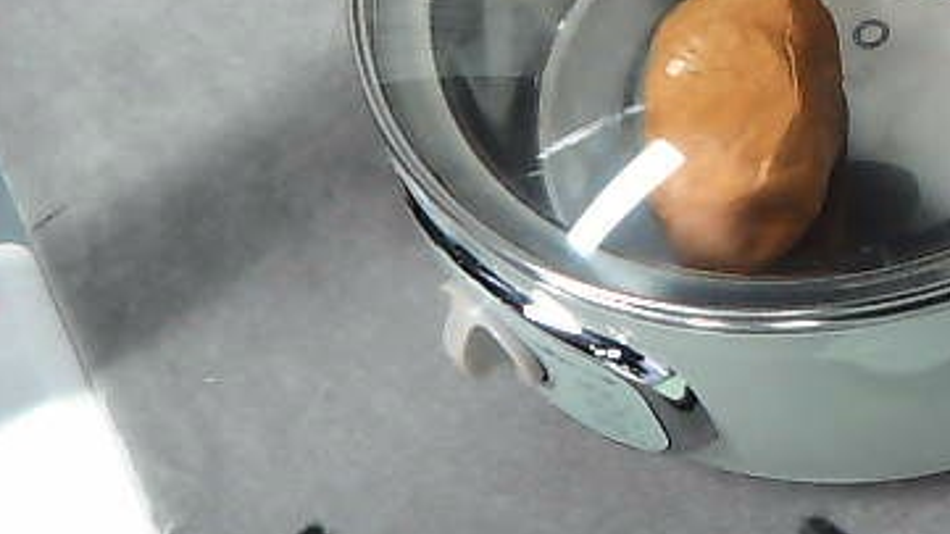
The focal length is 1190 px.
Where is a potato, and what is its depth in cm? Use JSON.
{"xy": [746, 64], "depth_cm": 32.5}
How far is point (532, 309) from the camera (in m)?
0.295
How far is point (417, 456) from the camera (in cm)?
42.0
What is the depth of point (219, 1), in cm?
54.5
